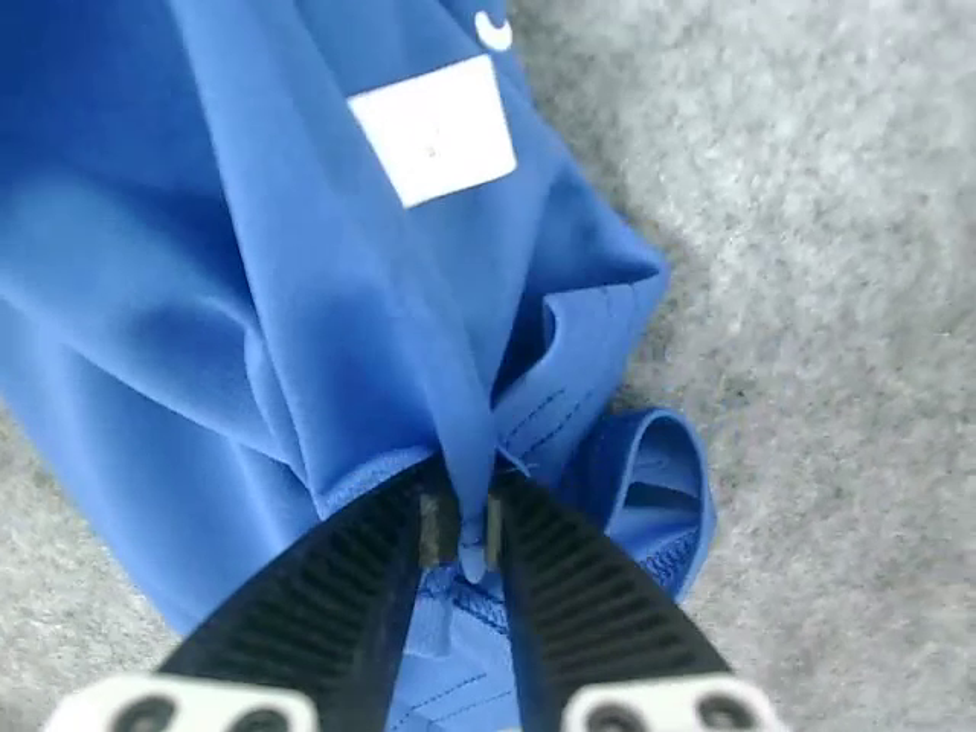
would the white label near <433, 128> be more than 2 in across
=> no
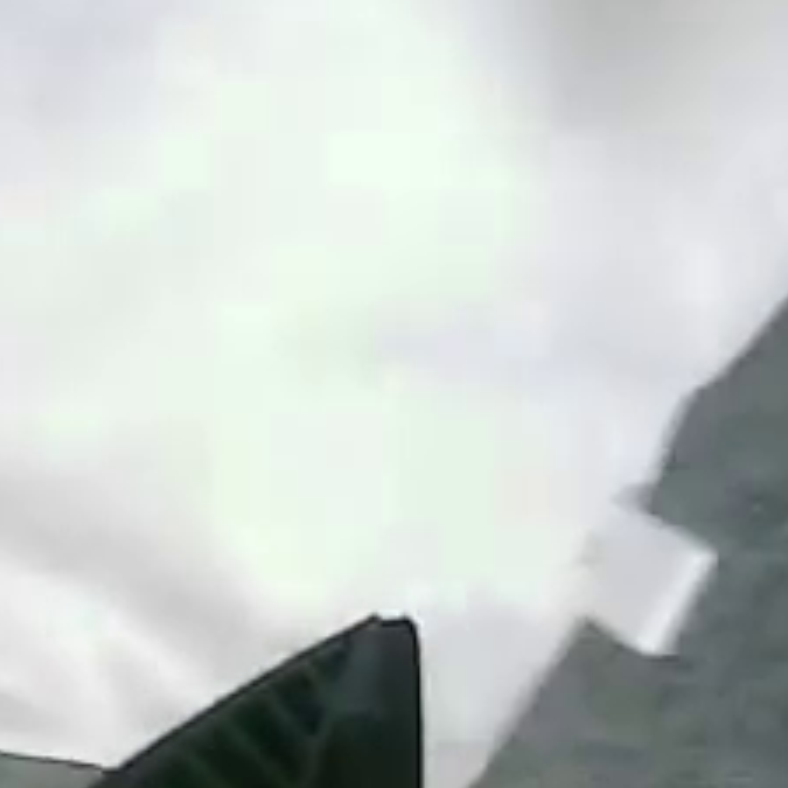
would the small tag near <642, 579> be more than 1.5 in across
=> no
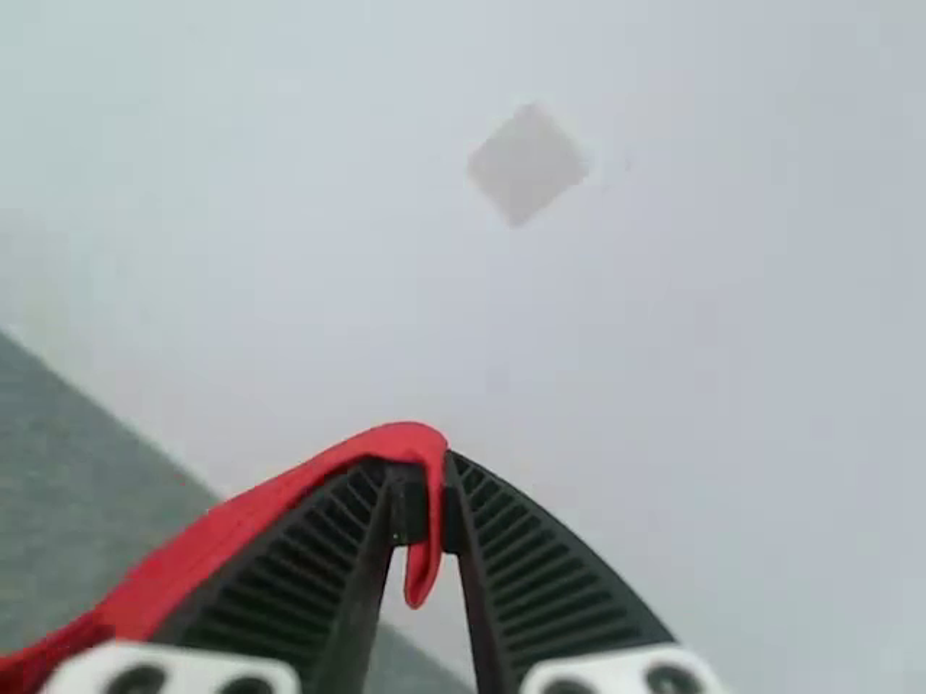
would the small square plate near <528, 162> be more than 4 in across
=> no
